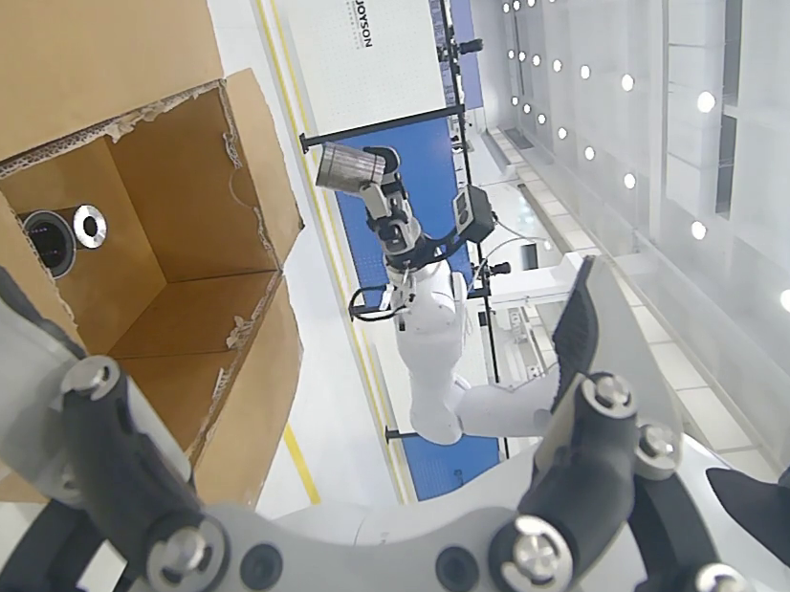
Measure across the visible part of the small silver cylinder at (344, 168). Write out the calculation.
Physical size ~ 7.1 cm
Opposite edges: (320, 163), (381, 177)
Size in the image = sqrt((381 - 320)**2 + (177 - 163)**2) = 63 px
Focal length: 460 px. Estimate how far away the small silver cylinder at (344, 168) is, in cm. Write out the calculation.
Distance = focal length * physical size / size in the image = 460 * 7.1 / 63 = 51.8 cm
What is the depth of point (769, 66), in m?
4.37
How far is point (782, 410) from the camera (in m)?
4.73
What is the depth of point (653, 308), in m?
6.41
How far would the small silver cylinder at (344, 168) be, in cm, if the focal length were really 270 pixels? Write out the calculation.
Distance = focal length * physical size / size in the image = 270 * 7.1 / 63 = 30.4 cm
